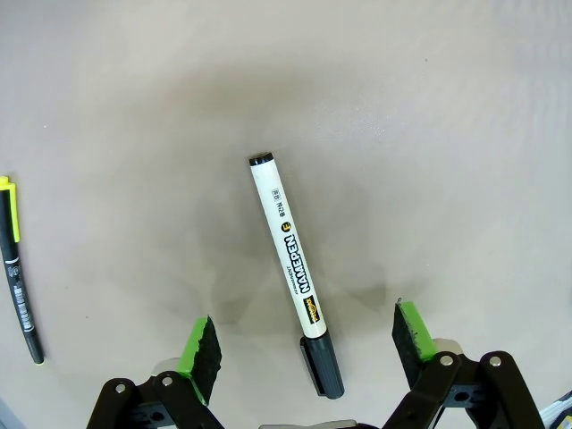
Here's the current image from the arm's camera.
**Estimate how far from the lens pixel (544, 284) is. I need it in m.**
0.17 m

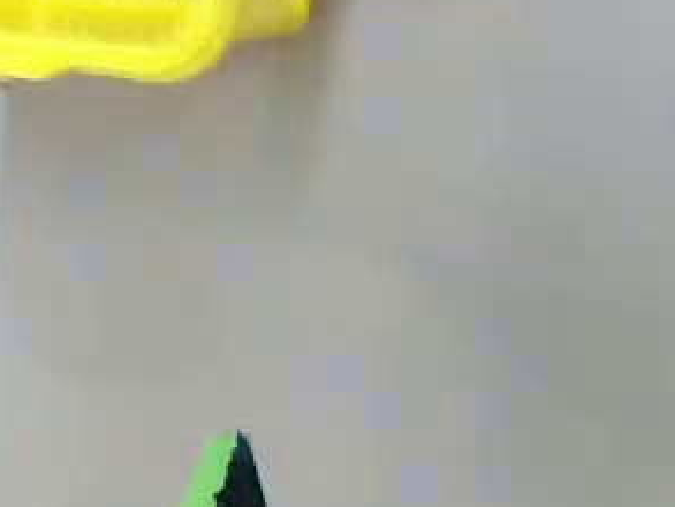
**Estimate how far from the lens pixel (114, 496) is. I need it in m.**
0.55 m

